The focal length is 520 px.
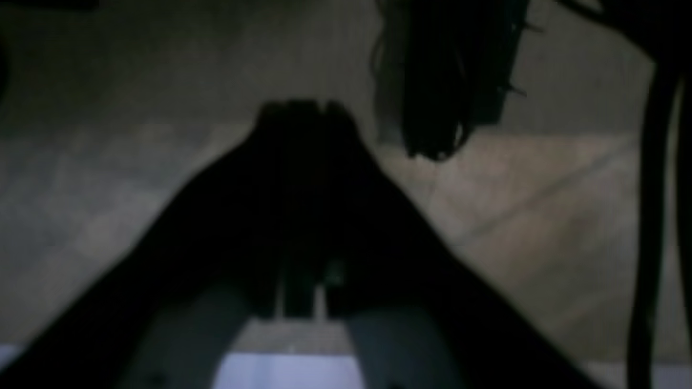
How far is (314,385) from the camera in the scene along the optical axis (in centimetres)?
103.9

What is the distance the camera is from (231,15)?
0.606 meters

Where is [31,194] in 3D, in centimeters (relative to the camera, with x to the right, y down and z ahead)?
(-50.6, 0.1, 78.6)

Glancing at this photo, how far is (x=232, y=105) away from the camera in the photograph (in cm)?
68.6

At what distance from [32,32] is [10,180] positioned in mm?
274

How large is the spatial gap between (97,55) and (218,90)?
16.0 cm

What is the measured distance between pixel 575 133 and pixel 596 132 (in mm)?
28

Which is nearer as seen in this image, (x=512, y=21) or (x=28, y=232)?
(x=512, y=21)

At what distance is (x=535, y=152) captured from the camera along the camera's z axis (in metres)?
0.780

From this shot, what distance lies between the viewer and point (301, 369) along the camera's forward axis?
1.053m

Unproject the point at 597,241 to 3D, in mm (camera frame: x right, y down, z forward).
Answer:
(410, 76, 903)

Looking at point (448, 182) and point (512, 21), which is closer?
point (512, 21)

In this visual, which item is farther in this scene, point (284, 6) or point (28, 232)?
point (28, 232)

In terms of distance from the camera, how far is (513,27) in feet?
1.858

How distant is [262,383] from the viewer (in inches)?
40.69

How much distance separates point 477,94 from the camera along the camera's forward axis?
62.9 cm

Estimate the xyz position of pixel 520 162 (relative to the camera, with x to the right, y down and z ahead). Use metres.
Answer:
(0.254, -0.048, 0.792)

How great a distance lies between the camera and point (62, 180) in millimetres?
767

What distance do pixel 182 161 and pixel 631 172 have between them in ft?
2.182

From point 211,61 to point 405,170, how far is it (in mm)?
327

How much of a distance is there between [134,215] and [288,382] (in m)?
0.463
